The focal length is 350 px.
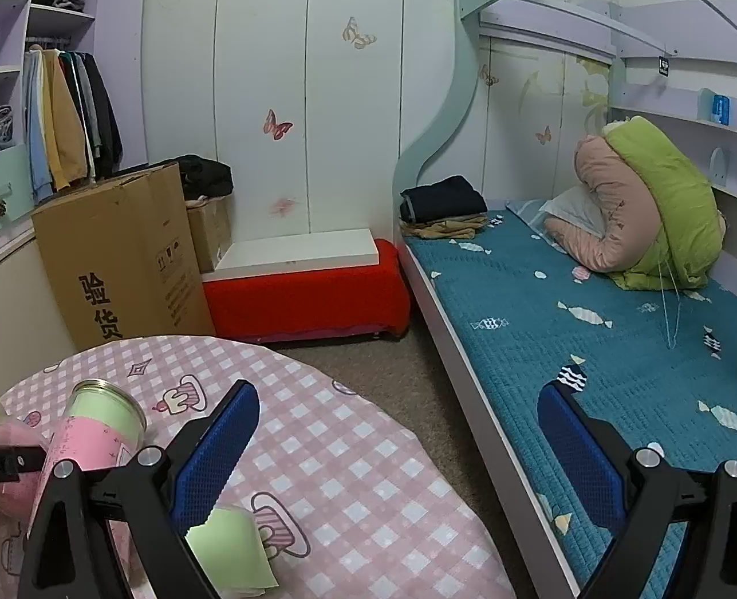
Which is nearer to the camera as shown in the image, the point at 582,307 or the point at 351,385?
the point at 582,307

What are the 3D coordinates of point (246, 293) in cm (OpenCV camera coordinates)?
(-44.7, -2.0, 124.6)

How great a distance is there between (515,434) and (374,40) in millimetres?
1461

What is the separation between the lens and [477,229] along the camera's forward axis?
1383 millimetres

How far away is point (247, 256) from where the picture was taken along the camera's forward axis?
4.482 feet

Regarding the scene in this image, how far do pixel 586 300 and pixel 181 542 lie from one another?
1.09m

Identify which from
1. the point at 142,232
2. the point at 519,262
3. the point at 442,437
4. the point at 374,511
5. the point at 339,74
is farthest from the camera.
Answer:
the point at 339,74

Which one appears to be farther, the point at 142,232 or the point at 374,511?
the point at 142,232

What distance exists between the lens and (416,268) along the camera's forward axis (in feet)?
3.99

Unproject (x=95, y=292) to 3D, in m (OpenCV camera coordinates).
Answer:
(-0.813, -0.011, 0.821)

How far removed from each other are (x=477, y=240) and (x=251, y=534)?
4.249 feet

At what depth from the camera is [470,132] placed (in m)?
1.40

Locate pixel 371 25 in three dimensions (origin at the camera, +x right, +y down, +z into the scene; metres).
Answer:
(-0.010, -1.120, 1.136)

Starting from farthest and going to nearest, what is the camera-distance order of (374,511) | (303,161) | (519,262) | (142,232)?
(303,161), (519,262), (142,232), (374,511)

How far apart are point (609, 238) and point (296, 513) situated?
118.8cm

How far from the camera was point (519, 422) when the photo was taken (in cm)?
57.1

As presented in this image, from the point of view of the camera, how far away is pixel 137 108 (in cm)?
112.7

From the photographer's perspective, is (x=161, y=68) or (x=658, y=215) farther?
(x=161, y=68)

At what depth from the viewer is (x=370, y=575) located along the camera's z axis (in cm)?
15.1

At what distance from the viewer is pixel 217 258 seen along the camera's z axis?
1317 millimetres

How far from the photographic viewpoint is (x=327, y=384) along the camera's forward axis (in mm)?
293

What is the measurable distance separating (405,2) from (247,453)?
1610 mm

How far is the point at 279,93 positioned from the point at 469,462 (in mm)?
1510
